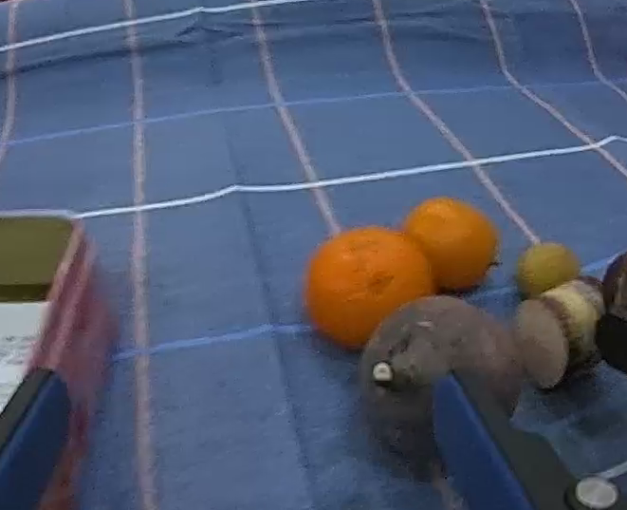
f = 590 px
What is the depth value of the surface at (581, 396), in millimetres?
191 mm
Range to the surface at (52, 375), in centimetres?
10.2 cm
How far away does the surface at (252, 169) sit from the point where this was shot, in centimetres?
29.8 cm
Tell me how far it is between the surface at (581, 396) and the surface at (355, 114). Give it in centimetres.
21.9 cm
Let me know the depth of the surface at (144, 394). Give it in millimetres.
189 mm
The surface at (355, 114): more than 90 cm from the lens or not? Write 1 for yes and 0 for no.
0
